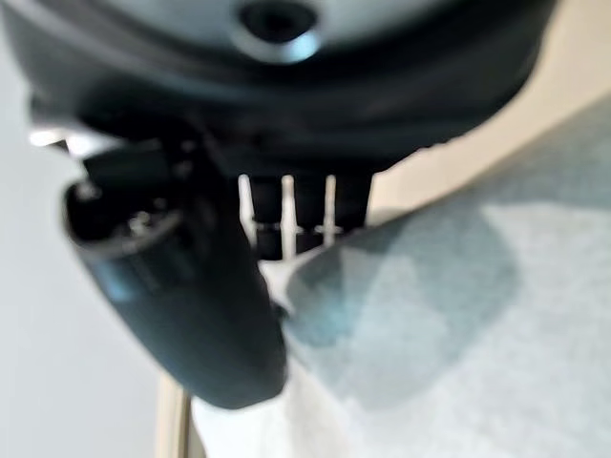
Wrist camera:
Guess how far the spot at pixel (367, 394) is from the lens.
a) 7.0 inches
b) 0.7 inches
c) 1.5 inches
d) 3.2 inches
d) 3.2 inches

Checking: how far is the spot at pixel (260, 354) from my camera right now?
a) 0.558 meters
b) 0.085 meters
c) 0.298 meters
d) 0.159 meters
b) 0.085 meters

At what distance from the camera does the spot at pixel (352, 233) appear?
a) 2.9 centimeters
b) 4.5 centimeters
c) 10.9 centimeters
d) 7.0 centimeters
c) 10.9 centimeters

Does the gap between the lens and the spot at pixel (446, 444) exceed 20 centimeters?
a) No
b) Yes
a) No

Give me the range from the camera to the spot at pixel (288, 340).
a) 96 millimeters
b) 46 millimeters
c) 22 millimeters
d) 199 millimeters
a) 96 millimeters

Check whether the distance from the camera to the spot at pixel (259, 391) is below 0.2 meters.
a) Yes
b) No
a) Yes

